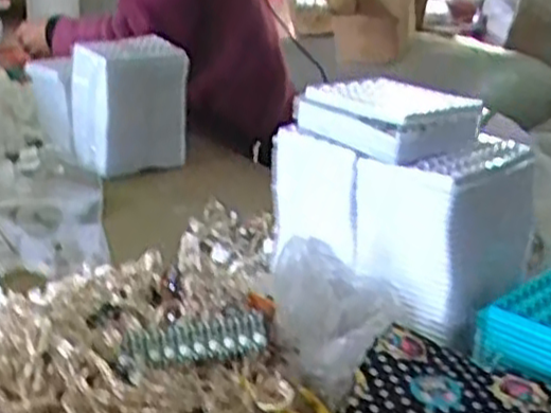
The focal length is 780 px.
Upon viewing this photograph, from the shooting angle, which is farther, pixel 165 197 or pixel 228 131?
pixel 228 131

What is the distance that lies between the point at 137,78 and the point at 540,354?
63.3cm

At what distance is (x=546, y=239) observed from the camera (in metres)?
1.834

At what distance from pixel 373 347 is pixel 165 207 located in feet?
1.489

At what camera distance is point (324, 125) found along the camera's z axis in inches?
24.53

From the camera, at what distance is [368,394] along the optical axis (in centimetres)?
50.3

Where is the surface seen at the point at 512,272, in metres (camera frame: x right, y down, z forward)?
(0.189, 0.053, 0.624)

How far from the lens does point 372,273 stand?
624 mm

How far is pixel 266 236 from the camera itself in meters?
0.797

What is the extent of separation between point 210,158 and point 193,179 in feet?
0.355

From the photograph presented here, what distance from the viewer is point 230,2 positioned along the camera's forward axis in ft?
4.480

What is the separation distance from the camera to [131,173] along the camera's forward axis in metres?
1.034

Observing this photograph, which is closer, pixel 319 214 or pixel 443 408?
pixel 443 408

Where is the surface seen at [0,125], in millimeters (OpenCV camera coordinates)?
(-380, -112, 1061)

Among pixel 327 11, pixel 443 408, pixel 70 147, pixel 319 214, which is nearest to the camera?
pixel 443 408

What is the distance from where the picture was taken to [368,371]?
1.701 feet

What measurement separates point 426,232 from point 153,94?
53.9 centimetres

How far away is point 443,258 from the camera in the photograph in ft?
1.853

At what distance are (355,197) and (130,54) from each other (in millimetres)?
481

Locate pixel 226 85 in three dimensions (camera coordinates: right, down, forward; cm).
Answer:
(-9.0, -22.3, 142.2)

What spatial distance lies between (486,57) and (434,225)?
1771 mm

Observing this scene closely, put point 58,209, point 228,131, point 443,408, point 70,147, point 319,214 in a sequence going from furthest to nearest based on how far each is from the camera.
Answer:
1. point 228,131
2. point 70,147
3. point 58,209
4. point 319,214
5. point 443,408

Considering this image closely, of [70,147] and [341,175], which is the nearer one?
[341,175]
